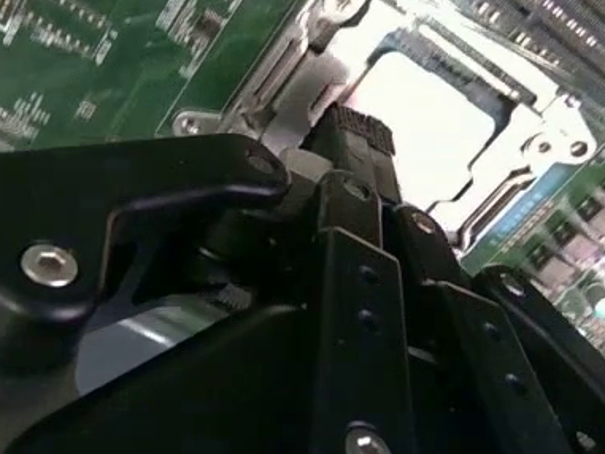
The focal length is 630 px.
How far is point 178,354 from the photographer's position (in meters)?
0.077

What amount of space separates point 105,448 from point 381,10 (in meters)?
0.123

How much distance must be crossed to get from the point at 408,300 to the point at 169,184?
4.6cm

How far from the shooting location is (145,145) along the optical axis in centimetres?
10.3

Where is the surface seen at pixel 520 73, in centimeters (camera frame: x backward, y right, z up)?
(-16.6, 5.9, 4.1)

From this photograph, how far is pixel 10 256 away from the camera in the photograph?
0.237 feet

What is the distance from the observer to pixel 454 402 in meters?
0.089

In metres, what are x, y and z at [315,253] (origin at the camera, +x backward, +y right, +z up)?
(-0.102, 0.002, -0.004)

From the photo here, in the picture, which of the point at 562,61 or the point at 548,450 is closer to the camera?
the point at 548,450

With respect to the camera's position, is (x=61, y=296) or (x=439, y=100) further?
(x=439, y=100)

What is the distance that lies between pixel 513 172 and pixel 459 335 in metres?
0.098

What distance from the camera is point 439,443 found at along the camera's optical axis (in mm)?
81

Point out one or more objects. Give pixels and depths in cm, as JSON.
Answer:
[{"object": "cpu", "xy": [435, 105], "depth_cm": 16.4}]

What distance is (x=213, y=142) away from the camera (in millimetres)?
114

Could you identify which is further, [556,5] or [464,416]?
[556,5]

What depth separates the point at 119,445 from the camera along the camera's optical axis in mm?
63

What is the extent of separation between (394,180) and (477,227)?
2.12 inches

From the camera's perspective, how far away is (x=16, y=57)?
16.0 centimetres
